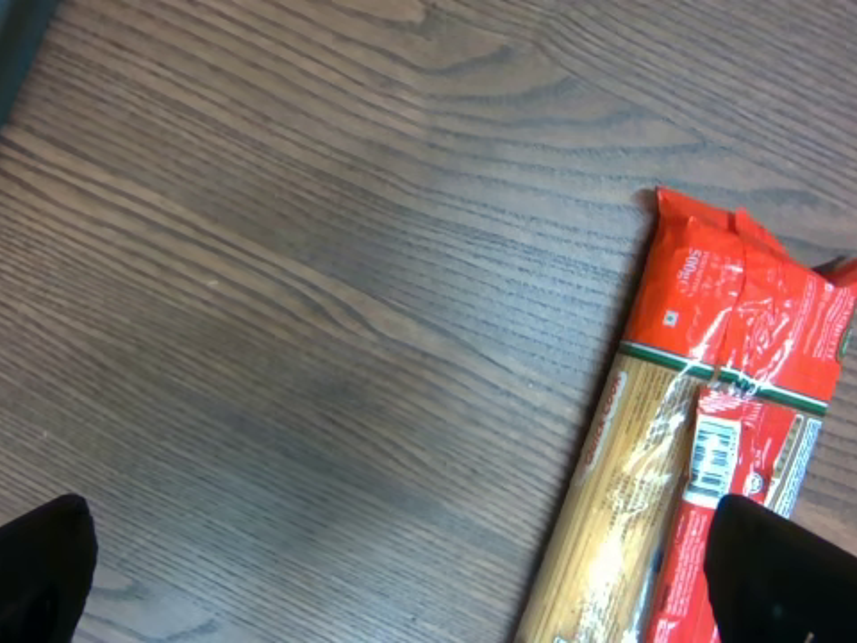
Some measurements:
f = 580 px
How far away from the fingertips is the red pasta packet seen at column 775, row 354? Answer in cm. Roughly is fine. -> about 19 centimetres
